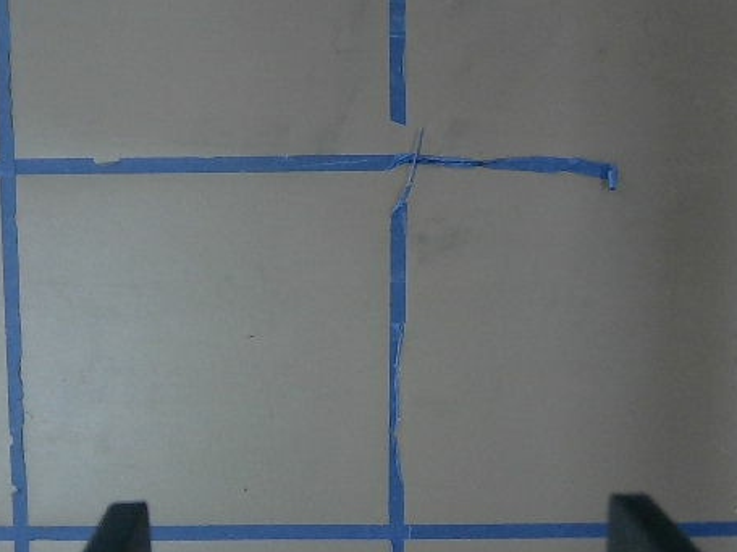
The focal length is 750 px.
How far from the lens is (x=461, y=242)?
476mm

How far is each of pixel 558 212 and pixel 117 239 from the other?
0.28 meters

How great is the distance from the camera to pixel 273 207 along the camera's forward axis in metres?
0.47

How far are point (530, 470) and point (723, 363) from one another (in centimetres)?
14.0

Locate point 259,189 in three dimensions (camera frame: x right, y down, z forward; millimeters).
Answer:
(-68, -54, 465)

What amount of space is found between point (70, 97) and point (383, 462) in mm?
305

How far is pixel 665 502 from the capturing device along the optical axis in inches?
19.92

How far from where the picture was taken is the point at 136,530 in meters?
0.13

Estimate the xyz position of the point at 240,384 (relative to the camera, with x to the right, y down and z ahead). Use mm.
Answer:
(-83, 70, 480)

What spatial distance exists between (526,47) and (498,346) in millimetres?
187

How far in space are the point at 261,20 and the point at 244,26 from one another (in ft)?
0.04

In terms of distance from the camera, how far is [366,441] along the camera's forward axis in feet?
1.61

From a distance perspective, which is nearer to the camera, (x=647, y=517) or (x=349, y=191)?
(x=647, y=517)

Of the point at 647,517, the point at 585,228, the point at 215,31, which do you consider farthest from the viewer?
the point at 585,228

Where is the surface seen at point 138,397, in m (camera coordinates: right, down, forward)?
(-0.148, 0.079, 0.478)

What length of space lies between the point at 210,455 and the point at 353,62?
26.7cm

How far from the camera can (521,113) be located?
0.47 m

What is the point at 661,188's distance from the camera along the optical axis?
47.8 cm

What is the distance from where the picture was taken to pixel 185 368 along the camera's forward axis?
0.48 metres

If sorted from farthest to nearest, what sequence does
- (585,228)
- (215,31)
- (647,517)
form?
(585,228) > (215,31) > (647,517)

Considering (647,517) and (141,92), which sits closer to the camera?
(647,517)

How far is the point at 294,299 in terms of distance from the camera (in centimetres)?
47.5
